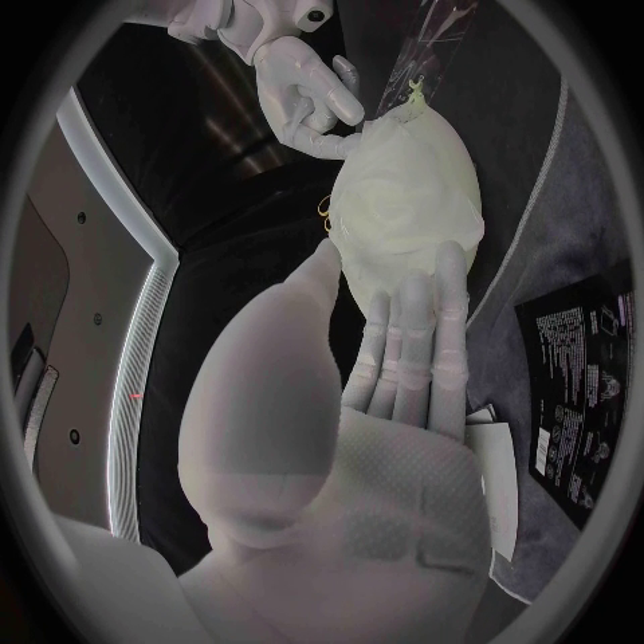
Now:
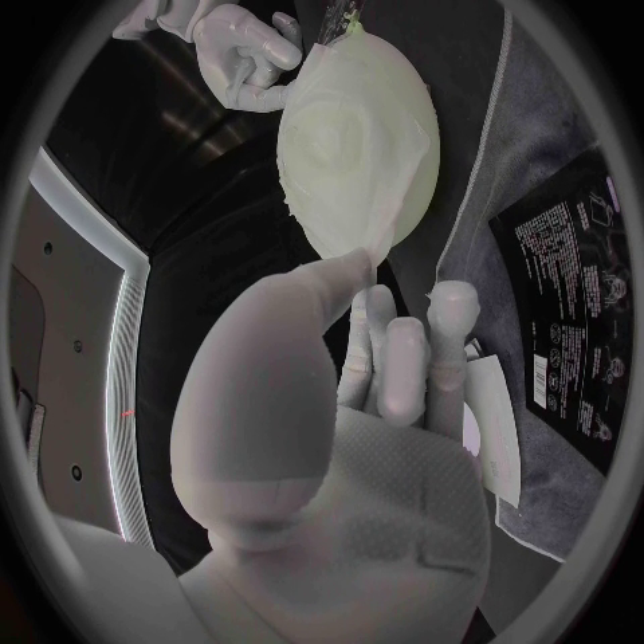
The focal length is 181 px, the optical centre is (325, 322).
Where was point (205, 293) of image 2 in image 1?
[229, 302]
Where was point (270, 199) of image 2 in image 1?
[302, 224]
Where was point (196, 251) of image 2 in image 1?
[225, 260]
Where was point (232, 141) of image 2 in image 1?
[272, 162]
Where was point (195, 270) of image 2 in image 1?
[222, 278]
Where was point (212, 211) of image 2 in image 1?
[245, 225]
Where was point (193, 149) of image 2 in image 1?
[234, 162]
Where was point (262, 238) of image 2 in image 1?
[291, 262]
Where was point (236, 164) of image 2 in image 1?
[273, 184]
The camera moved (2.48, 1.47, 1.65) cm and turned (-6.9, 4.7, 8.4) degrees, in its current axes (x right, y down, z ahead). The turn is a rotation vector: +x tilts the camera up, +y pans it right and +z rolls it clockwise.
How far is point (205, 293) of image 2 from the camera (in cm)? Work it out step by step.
Same point in image 1: (229, 302)
Lens distortion: too large to triangulate
Estimated depth ≈ 83.4 cm
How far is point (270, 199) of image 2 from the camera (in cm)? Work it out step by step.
Same point in image 1: (302, 224)
Lens distortion: too large to triangulate
Estimated depth ≈ 88.1 cm
